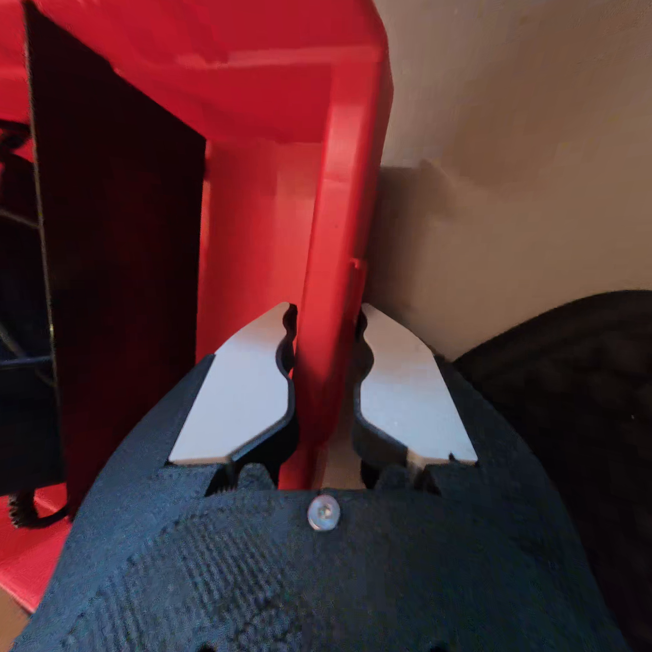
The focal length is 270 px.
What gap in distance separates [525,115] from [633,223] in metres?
0.06

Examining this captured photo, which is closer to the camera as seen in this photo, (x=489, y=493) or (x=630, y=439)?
(x=489, y=493)

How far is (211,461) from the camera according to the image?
6.2cm

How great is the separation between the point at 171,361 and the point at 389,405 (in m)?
0.16

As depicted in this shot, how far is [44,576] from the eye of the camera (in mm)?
121

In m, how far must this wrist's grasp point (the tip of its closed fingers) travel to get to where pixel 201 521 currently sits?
0.11

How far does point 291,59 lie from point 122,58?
0.229ft

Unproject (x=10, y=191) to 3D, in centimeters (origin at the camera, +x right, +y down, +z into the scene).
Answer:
(-18.4, -7.8, 16.0)

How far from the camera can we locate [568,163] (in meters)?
0.11

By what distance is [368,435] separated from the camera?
7.1 cm

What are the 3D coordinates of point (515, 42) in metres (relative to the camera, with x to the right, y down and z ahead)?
(0.076, -0.114, 0.110)

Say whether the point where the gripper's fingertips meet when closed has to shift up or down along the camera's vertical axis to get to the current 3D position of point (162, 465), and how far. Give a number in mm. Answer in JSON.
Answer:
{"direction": "down", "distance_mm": 40}

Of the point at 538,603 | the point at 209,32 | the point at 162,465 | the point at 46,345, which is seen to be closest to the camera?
the point at 538,603

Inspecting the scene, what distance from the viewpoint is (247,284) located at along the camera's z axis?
0.17 meters

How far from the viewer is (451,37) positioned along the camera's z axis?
0.382 feet

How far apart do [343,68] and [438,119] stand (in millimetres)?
61

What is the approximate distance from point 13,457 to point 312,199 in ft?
0.66

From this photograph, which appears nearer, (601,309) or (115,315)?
(601,309)

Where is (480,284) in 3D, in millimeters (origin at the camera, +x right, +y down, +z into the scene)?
(73, -20, 129)

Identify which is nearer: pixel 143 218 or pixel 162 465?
pixel 162 465

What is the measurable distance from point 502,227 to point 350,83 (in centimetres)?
8.7

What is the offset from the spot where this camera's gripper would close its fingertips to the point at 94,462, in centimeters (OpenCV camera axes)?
(-12.4, 8.3, 0.3)

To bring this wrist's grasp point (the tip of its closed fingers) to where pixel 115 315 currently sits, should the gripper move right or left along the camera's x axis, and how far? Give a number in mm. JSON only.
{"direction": "left", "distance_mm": 107}

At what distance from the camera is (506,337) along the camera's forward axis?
4.77 inches

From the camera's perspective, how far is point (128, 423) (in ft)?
0.53

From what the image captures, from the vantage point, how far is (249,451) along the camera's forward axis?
64 millimetres

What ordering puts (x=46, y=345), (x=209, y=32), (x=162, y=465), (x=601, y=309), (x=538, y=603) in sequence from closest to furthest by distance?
(x=538, y=603) → (x=162, y=465) → (x=209, y=32) → (x=601, y=309) → (x=46, y=345)
